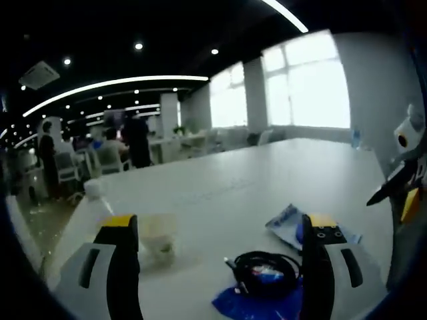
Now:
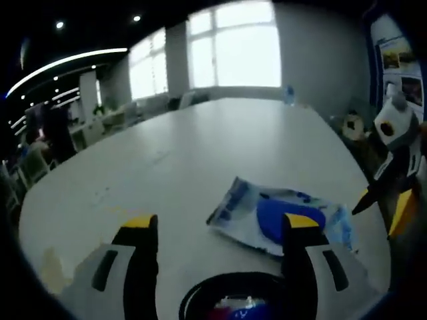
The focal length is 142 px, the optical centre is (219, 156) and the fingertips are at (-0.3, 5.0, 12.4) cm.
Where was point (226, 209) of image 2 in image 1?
[279, 221]
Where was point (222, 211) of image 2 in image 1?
[276, 221]
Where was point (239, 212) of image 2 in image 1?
[286, 224]
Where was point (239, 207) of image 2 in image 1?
[287, 221]
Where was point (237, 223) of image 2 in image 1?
[284, 229]
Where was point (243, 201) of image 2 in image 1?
[290, 218]
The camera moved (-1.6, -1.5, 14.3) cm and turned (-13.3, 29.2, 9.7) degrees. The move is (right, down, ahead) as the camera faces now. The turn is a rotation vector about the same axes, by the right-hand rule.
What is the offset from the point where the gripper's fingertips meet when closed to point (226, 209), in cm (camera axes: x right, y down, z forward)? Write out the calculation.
Match in image 1: (279, 221)
Lens distortion: too large to triangulate
Depth by eye ≈ 19.2 cm
Right of the camera ≈ 1.0 cm
Down from the camera ≈ 7.7 cm
From the fingertips = (right, down, depth) - fingertips = (1.0, 7.7, 19.2) - (-0.3, 5.0, 12.4) = (1.3, 2.7, 6.8) cm
Between the fingers? no
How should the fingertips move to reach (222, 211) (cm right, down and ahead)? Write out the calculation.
Match in image 1: (276, 221)
Lens distortion: too large to triangulate
Depth by eye ≈ 18.9 cm
Right of the camera ≈ 0.5 cm
Down from the camera ≈ 7.8 cm
From the fingertips = (right, down, depth) - fingertips = (0.5, 7.8, 18.9) - (-0.3, 5.0, 12.4) = (0.8, 2.8, 6.5) cm
Between the fingers? no
